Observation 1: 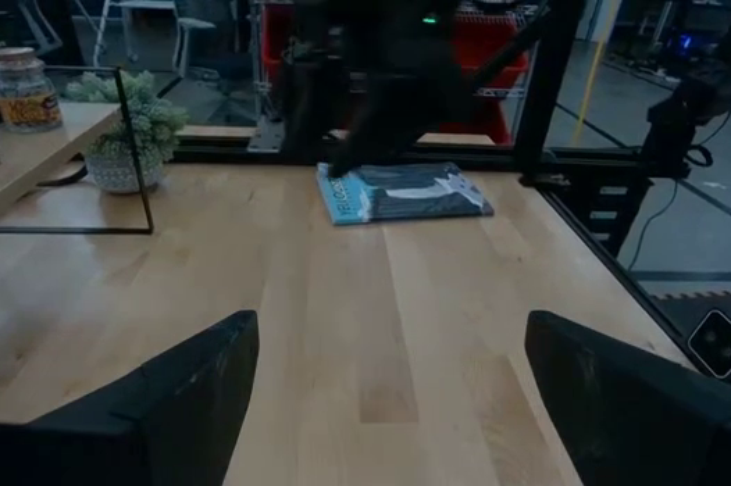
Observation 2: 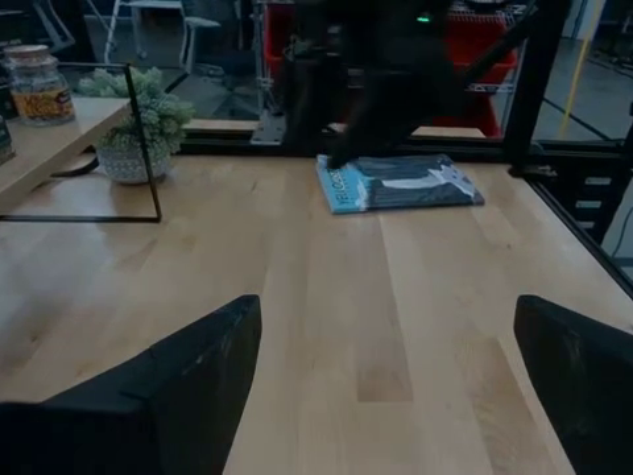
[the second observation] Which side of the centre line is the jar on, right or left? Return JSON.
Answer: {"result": "left"}
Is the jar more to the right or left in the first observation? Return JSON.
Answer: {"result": "left"}
